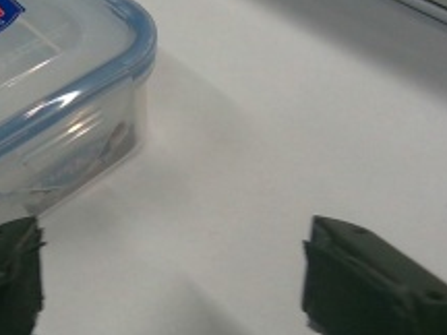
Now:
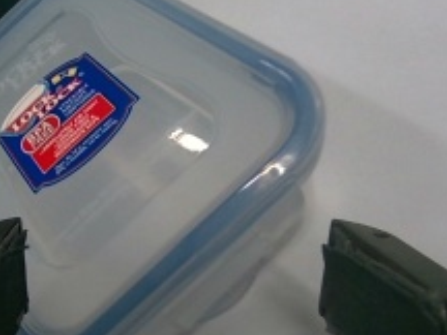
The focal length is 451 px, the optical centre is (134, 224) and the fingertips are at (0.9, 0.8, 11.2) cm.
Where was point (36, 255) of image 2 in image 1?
out of view
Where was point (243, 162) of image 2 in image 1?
[94, 60]
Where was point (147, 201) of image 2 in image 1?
[19, 77]
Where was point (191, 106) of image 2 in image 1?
[62, 22]
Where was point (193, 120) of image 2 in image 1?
[62, 31]
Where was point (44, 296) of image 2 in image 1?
out of view
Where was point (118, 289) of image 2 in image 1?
out of view
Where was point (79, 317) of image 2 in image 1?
out of view
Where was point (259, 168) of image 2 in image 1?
[105, 65]
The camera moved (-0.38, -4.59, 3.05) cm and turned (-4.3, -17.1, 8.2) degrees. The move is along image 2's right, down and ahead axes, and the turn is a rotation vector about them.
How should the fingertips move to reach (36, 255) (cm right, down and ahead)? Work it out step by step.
In image 1: out of view, so can't triangulate
Estimated depth ≈ 11.1 cm
Right of the camera = (x − centre x) × depth ÷ focal length = (36 − 134) × 11.1 ÷ 451 = -2.4 cm
Down from the camera = (y − centre y) × depth ÷ focal length = (255 − 224) × 11.1 ÷ 451 = 0.8 cm
From the fingertips = (right, down, depth) − fingertips = (-2.4, 0.8, 11.1) − (0.9, 0.8, 11.2) = (-3.3, 0.0, -0.1) cm
Would the fingertips close on that exact spot? maybe
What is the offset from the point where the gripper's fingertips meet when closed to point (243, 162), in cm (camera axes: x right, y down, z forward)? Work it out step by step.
In image 1: (94, 60)
Lens distortion: small
With the camera's turn undone = (94, 60) rotated by (4.3, 17.1, -8.2) degrees = (204, 16)
Disparity in y = 16 − 162 = -146 px
Pixels from centre = 16 − 224 = -208 px
Depth = (focal length × move down − pixels from centre × move ahead) ÷ disparity = (451 × (-4.59) − (-208) × 3.05) ÷ (-146) = (-2070.09 − (-634.4)) ÷ (-146) = -1435.69 ÷ (-146) = 9.8 cm
Right of the camera = (x − centre x) × depth ÷ focal length = (243 − 134) × 9.8 ÷ 451 = 2.4 cm
Down from the camera = (y − centre y) × depth ÷ focal length = (162 − 224) × 9.8 ÷ 451 = -1.3 cm
From the fingertips = (right, down, depth) − fingertips = (2.4, -1.3, 9.8) − (0.9, 0.8, 11.2) = (1.5, -2.1, -1.4) cm
Would the fingertips close on that exact spot? no
